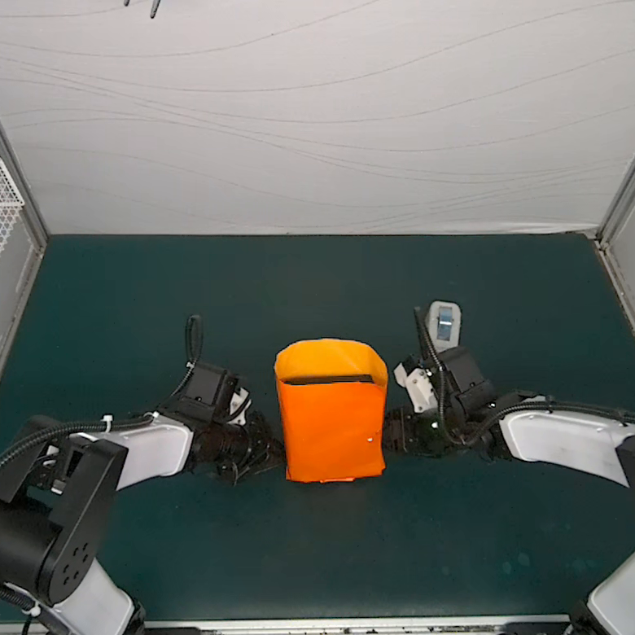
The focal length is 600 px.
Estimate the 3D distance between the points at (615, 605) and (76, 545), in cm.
54.6
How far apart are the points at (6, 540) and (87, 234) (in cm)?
95.1
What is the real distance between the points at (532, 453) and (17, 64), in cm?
96.6
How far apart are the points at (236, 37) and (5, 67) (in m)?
0.39
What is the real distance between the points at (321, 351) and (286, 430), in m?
0.12
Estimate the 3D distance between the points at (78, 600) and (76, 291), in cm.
72.8
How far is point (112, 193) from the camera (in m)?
1.19
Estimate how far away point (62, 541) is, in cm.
45.5
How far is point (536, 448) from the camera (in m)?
0.64
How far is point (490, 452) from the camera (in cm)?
70.8
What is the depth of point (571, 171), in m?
1.17
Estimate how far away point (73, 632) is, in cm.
58.8
